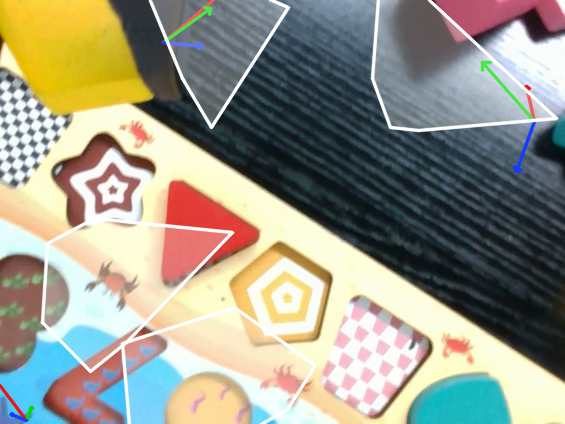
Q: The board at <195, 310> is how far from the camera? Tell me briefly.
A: About 7.4 inches.
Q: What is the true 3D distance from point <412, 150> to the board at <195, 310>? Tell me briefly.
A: 4.1 inches or so.
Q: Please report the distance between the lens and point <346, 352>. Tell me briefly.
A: That's 7.4 inches.
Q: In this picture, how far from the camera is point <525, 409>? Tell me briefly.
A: Close to 7.4 inches.
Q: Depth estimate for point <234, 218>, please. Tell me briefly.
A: I'd say 7.6 inches.
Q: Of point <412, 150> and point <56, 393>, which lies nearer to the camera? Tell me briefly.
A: Point <56, 393>, I think.
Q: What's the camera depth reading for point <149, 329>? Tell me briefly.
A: Roughly 7.4 inches from the viewpoint.
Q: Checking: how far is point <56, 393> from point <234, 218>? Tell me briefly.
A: It comes to 3.3 inches.
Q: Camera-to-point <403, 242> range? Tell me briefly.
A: Close to 8.0 inches.
